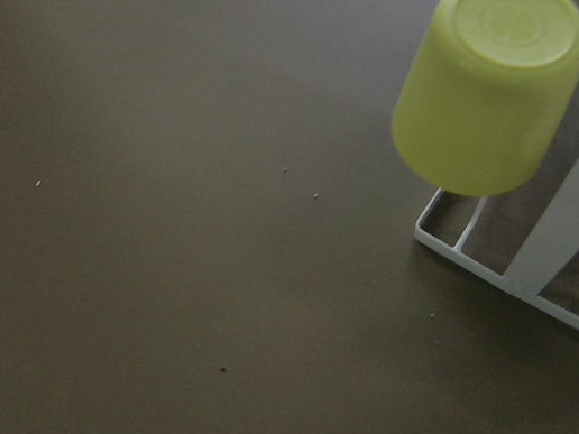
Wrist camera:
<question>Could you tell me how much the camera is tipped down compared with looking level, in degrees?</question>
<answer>61</answer>
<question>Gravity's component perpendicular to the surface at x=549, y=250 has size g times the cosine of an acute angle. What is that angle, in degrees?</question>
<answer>88</answer>
